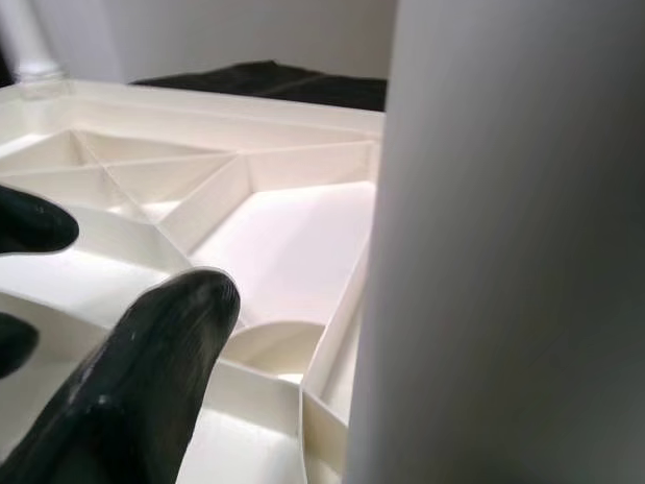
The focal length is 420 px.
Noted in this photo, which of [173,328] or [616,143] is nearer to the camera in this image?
[616,143]

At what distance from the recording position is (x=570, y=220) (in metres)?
0.042

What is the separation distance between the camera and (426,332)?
0.054 metres

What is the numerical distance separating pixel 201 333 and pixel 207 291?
11mm

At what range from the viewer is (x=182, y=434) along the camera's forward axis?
0.219 feet

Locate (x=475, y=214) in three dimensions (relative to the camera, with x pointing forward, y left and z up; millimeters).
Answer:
(45, -16, 3)

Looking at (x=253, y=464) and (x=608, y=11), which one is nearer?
(x=608, y=11)

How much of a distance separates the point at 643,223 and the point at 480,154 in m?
0.016

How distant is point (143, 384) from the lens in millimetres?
61

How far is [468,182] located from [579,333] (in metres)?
0.021

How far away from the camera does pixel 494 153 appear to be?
4.1cm

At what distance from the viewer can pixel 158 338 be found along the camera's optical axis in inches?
2.65

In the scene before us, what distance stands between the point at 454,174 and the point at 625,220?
0.053 ft

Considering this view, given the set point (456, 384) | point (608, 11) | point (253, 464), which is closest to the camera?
point (608, 11)

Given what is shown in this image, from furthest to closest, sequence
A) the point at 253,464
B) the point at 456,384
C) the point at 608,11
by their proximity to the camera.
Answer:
1. the point at 253,464
2. the point at 456,384
3. the point at 608,11

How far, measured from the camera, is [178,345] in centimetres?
7.0

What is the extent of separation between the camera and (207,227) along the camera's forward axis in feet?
0.809

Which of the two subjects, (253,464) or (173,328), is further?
(253,464)

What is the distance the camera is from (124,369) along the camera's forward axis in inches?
2.39

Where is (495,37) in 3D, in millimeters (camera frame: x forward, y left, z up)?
(37, -15, 18)

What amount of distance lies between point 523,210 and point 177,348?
0.183ft

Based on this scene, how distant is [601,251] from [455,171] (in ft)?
0.054

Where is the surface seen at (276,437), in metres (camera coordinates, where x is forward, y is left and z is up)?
(0.136, 0.015, -0.063)
